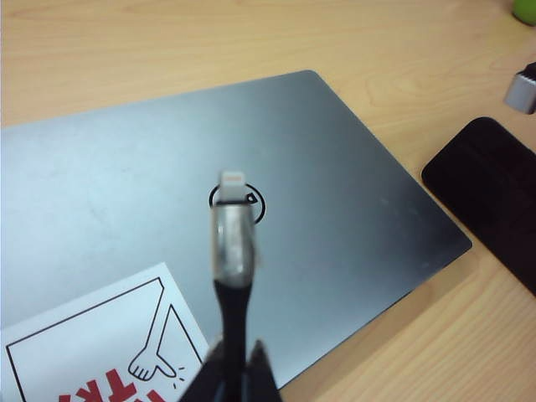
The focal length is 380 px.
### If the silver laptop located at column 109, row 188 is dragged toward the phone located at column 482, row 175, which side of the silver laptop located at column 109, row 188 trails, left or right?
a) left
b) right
a) left

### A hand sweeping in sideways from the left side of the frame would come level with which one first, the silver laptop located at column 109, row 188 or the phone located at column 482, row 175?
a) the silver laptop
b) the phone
a) the silver laptop

